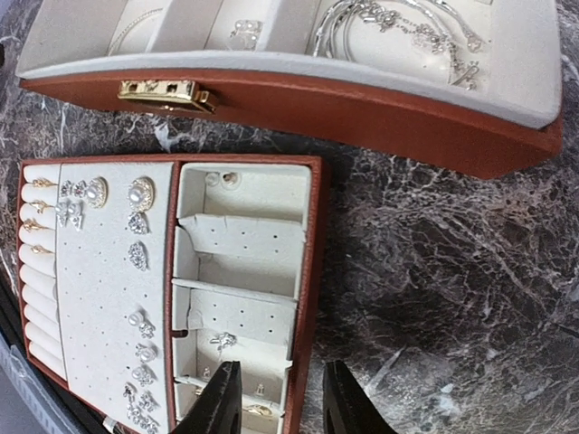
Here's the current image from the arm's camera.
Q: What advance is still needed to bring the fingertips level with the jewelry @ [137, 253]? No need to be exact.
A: 45 millimeters from the fingertips.
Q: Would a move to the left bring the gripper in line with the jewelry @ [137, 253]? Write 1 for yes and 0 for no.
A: 1
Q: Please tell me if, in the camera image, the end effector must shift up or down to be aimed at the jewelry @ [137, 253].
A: Move up in the image.
